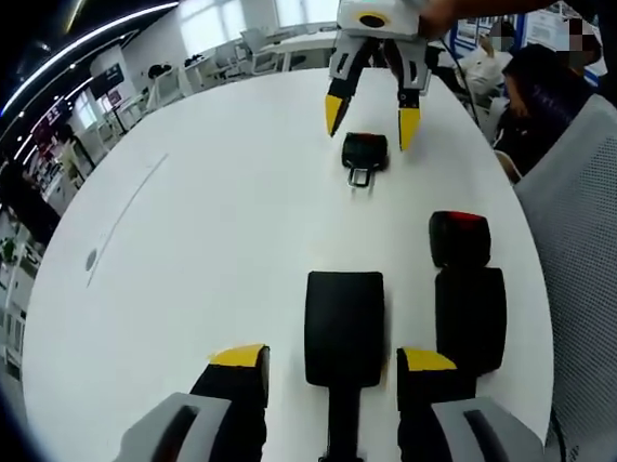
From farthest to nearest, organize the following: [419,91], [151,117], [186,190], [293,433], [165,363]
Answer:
[151,117]
[186,190]
[419,91]
[165,363]
[293,433]

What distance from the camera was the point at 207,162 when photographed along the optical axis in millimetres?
318

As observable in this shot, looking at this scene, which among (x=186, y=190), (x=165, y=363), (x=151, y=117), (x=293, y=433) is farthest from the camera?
(x=151, y=117)

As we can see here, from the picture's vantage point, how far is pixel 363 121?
323mm

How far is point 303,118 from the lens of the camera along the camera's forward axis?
13.86 inches

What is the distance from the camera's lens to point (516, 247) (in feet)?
0.531

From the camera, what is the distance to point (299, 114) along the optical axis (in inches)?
14.40

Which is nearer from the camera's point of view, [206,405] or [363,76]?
[206,405]

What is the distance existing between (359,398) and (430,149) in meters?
0.292

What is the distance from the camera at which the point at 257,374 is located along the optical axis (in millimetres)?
78

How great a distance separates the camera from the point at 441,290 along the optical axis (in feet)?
0.442

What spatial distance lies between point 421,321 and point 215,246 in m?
0.199

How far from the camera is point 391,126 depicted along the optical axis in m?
0.307

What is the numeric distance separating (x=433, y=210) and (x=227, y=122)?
1.309 ft

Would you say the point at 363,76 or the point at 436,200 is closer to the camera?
the point at 436,200

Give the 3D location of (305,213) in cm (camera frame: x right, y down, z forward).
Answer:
(-0.3, -1.7, 22.5)

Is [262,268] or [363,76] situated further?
[363,76]

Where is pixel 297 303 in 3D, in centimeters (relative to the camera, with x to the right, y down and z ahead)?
(-0.9, 5.7, 17.4)

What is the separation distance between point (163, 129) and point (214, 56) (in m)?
3.985

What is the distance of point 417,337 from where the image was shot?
5.60 inches

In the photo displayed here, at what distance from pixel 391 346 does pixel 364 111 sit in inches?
13.92

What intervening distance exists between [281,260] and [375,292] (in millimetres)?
90

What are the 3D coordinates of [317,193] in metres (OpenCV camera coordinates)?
(0.009, -0.040, 0.239)
